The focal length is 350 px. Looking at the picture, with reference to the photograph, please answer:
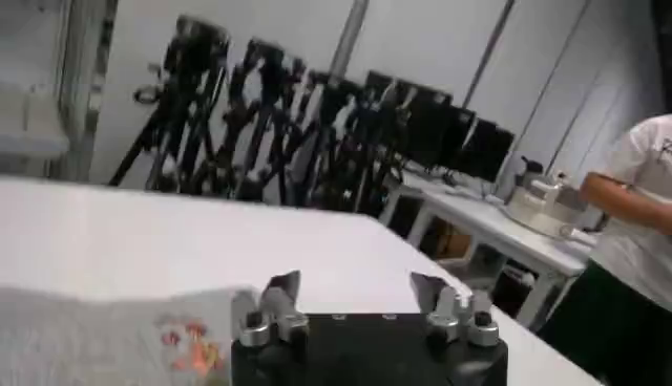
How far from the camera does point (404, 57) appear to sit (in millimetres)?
2090

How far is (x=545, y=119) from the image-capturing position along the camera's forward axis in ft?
11.393

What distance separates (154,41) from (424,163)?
1.211m

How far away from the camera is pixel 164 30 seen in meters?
1.201

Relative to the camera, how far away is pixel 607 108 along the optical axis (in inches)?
168.03

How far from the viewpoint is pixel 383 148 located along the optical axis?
1605 mm

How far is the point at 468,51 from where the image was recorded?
244.9cm

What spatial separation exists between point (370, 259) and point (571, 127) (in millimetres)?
4374

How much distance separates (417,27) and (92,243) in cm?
214.2

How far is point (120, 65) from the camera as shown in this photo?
1.133 metres

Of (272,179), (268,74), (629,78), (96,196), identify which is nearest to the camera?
(96,196)

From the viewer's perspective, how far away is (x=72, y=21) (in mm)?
879

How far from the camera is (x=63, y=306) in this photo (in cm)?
25.0

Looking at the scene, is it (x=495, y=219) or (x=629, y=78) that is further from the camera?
(x=629, y=78)

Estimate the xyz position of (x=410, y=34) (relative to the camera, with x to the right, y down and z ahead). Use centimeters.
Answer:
(43.1, -96.6, 203.6)

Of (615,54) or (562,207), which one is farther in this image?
(615,54)

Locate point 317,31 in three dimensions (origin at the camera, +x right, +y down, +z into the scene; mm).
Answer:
(-93, -796, 1657)

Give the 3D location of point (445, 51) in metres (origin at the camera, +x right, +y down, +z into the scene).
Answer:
(0.724, -0.972, 2.299)

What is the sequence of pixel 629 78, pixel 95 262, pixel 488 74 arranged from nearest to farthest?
pixel 95 262 → pixel 488 74 → pixel 629 78

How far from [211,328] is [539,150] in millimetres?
4112

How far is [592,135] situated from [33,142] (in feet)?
17.718

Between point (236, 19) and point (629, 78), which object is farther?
point (629, 78)

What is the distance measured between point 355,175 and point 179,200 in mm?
1056
